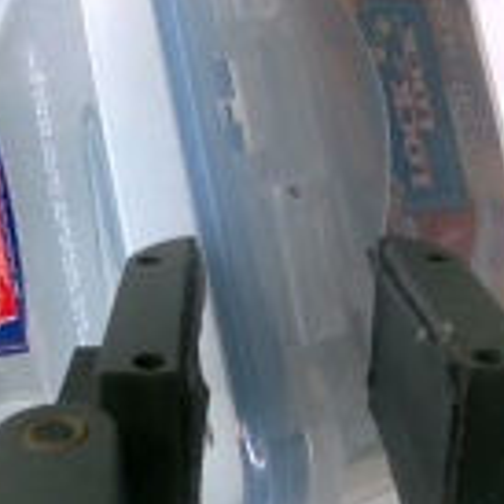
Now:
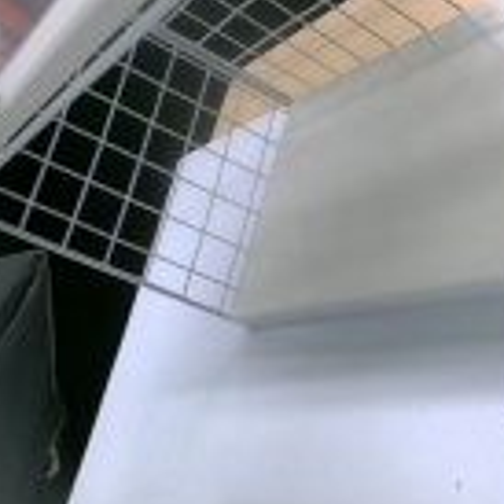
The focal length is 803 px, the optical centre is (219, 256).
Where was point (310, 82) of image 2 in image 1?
out of view
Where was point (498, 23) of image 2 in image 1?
out of view
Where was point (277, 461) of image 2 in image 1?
hidden
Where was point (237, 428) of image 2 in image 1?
hidden
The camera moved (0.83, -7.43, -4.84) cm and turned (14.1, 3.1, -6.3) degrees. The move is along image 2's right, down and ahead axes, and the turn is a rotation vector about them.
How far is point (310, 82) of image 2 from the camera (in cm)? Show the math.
Same point in image 1: out of view, so can't triangulate
Depth by eye: about 51.9 cm
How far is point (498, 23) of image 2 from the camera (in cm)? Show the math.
Same point in image 1: out of view, so can't triangulate
Depth by eye: about 37.2 cm
